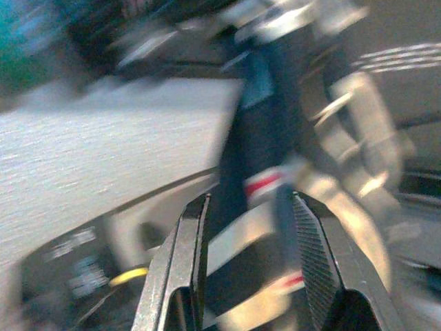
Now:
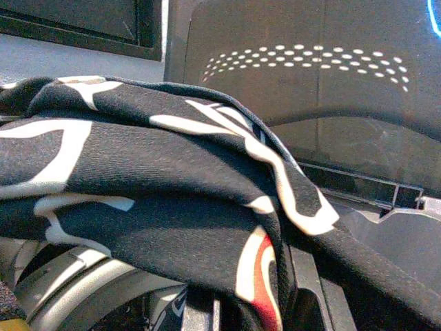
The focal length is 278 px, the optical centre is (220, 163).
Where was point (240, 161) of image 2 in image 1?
moved
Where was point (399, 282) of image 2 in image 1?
moved
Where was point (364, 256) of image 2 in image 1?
moved
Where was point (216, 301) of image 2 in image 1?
moved
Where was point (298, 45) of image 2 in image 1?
[416, 46]
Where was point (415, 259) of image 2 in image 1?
out of view
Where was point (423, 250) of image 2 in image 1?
out of view
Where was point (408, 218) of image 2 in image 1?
out of view
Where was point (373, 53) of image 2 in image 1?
out of view
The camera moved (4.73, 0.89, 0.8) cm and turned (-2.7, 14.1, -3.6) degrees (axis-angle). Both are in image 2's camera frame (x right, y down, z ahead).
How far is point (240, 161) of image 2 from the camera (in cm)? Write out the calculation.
In image 1: it moved, so can't triangulate
Estimated depth ~ 7.5 cm
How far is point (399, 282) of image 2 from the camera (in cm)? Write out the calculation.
In image 1: it moved, so can't triangulate
Estimated depth ~ 6.6 cm
